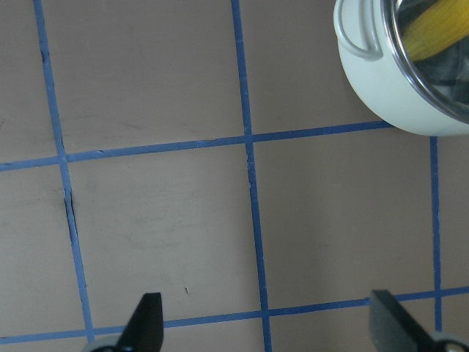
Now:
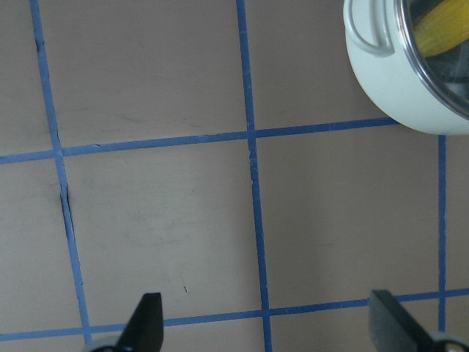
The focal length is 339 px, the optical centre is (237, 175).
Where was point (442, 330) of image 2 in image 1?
[440, 329]
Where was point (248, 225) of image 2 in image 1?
[247, 227]
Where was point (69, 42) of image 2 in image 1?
[73, 53]
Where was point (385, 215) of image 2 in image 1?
[381, 215]
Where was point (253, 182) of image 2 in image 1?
[251, 185]
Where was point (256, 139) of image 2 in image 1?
[254, 144]
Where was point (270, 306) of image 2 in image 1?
[270, 307]
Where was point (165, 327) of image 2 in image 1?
[166, 328]
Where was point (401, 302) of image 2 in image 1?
[400, 302]
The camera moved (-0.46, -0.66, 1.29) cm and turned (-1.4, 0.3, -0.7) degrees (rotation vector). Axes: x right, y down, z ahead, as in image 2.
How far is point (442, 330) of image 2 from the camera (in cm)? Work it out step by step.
Match in image 1: (440, 329)
Lens distortion: small
With the camera's turn undone = (440, 329) rotated by (1.4, -0.3, 0.7) degrees = (434, 321)
Disparity in y = 321 - 330 = -9 px, too small to triangulate
Depth: about 46.6 cm
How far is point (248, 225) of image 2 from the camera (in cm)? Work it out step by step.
Match in image 1: (247, 227)
Lens distortion: small
With the camera's turn undone = (247, 227) rotated by (1.4, -0.3, 0.7) degrees = (245, 219)
Disparity in y = 219 - 225 = -6 px, too small to triangulate
Depth: about 43.9 cm
